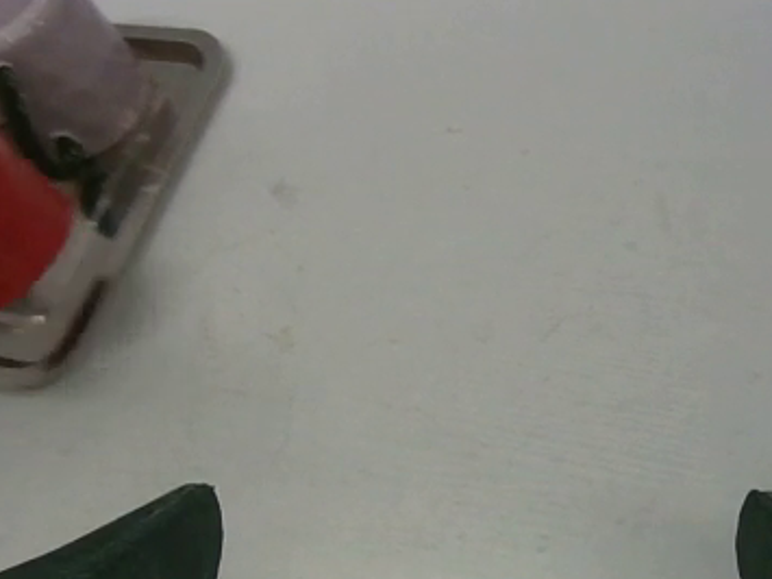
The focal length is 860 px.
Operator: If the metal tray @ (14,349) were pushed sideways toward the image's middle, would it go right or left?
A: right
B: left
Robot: A
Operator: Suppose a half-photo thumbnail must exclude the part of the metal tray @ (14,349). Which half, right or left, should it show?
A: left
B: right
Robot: B
